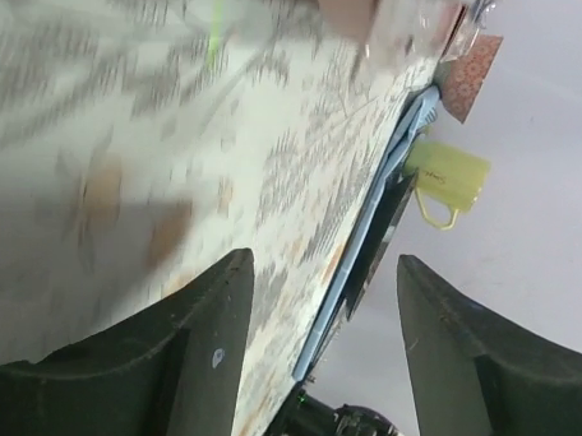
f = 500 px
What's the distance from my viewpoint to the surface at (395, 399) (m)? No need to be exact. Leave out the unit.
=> 1.00
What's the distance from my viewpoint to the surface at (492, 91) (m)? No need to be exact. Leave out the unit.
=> 0.77
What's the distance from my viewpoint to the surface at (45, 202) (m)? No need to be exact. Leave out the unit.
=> 0.09
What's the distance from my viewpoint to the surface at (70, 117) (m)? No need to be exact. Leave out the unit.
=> 0.09
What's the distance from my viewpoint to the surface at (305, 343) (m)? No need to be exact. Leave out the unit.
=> 0.57
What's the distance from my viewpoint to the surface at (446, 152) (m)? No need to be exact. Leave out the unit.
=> 0.70
